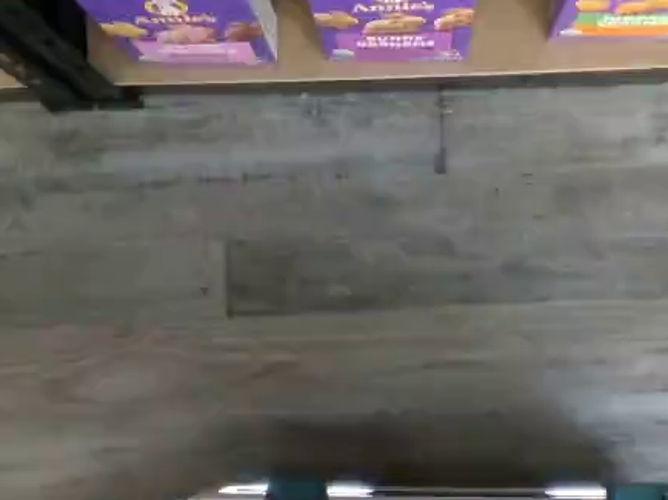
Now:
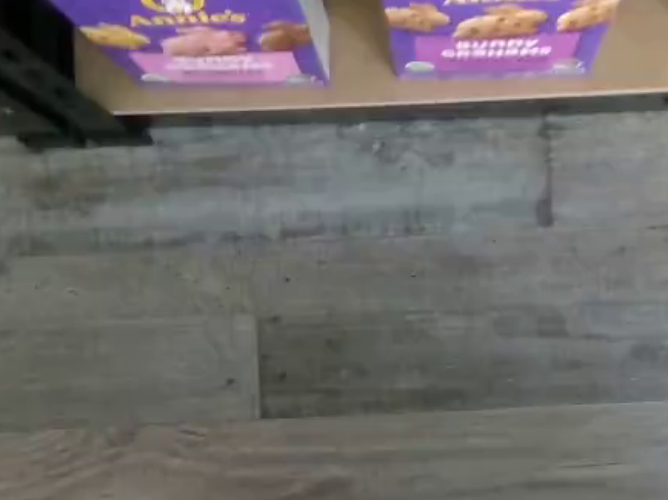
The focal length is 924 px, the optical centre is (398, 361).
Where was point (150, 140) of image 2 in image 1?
[143, 105]
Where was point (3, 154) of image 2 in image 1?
[31, 115]
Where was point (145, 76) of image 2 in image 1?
[141, 57]
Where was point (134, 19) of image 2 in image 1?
[138, 18]
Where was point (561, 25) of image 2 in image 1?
[437, 26]
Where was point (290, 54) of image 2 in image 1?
[247, 44]
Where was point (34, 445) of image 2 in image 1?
[55, 337]
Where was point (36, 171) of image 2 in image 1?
[55, 128]
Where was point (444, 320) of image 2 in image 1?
[365, 244]
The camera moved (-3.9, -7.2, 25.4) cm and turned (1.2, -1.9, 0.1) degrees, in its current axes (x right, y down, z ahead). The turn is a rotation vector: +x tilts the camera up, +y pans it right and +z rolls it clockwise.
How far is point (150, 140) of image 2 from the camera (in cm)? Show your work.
Same point in image 1: (143, 105)
Lens distortion: small
Without the rotation = (143, 105) rotated by (-1.2, 1.9, -0.1) degrees = (177, 128)
Parallax in x = 177 - 150 = 27 px
Pixels from centre = 177 - 398 = -221 px
Depth = (focal length * move right - pixels from centre * move ahead) / parallax = (924 * (-3.9) - (-221) * 25.4) / 27 = (-3603.6 - (-5613.4)) / 27 = 2009.8 / 27 = 74.4 cm
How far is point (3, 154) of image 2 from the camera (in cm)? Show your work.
Same point in image 1: (31, 115)
Lens distortion: small
Without the rotation = (31, 115) rotated by (-1.2, 1.9, -0.1) degrees = (67, 139)
Parallax in x = 67 - 3 = 64 px
Pixels from centre = 67 - 398 = -331 px
Depth = (focal length * move right - pixels from centre * move ahead) / parallax = (924 * (-3.9) - (-331) * 25.4) / 64 = (-3603.6 - (-8407.4)) / 64 = 4803.8 / 64 = 75.1 cm
